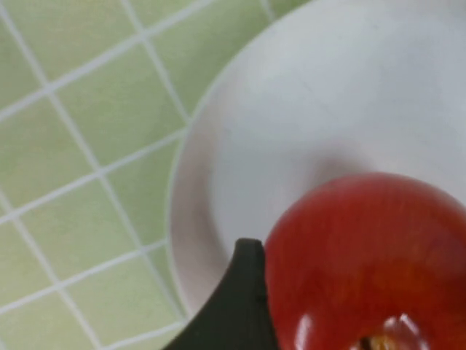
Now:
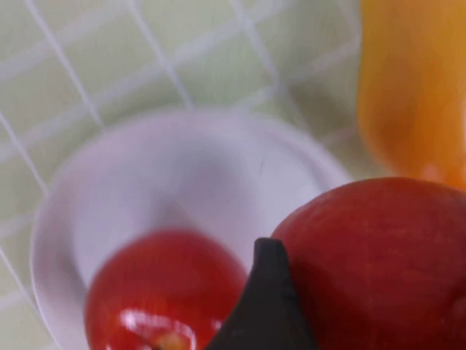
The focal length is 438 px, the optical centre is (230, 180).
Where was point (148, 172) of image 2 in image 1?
[322, 92]
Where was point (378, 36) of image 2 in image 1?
out of view
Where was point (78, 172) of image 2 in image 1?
[235, 85]
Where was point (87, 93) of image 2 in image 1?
out of view
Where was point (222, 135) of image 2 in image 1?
[441, 40]
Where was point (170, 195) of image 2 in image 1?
[349, 126]
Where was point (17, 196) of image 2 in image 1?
[135, 120]
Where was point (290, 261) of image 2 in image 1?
on the gripper
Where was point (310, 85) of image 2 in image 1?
out of view
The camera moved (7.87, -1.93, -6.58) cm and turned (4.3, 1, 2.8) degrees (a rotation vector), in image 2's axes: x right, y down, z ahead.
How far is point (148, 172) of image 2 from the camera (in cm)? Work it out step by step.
Match in image 1: (322, 92)
Lens distortion: small
Corrected for the turn = (322, 92) rotated by (-4.3, -1, -2.8) degrees = (309, 122)
Disparity in x = 309 − 148 = 161 px
Pixels from centre = 309 − 230 = 79 px
Depth = (focal length × move right − pixels from centre × move ahead) ÷ disparity = (438 × 7.87 − 79 × (-6.58)) ÷ 161 = (3447.06 − (-519.82)) ÷ 161 = 3966.88 ÷ 161 = 24.6 cm
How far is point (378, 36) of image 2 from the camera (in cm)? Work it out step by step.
Match in image 1: out of view, so can't triangulate
Estimated depth ≈ 21.8 cm
